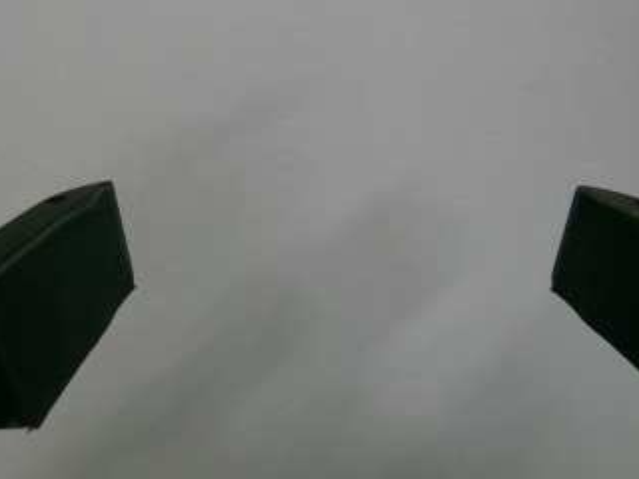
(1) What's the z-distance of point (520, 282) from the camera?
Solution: 0.166 metres
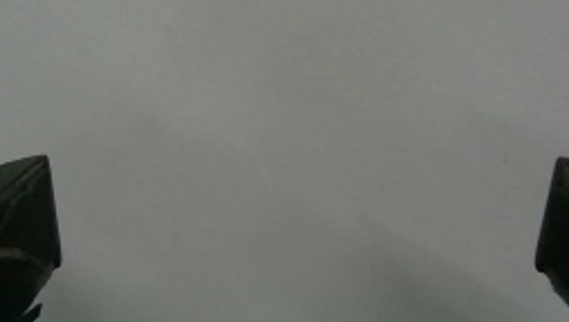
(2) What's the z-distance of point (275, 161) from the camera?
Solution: 0.145 metres
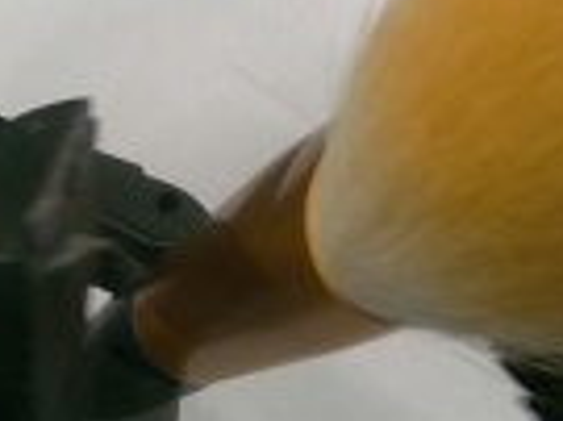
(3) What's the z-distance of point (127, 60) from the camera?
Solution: 0.323 metres
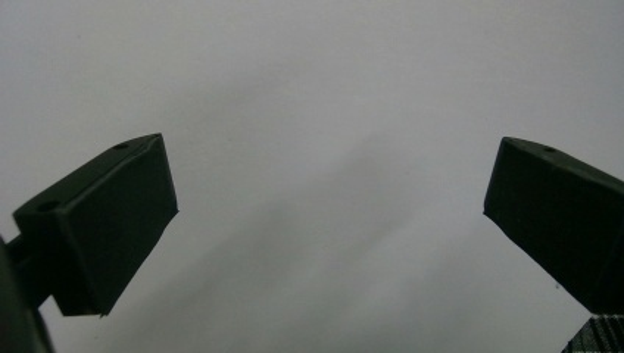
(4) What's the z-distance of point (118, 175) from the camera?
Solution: 0.067 metres
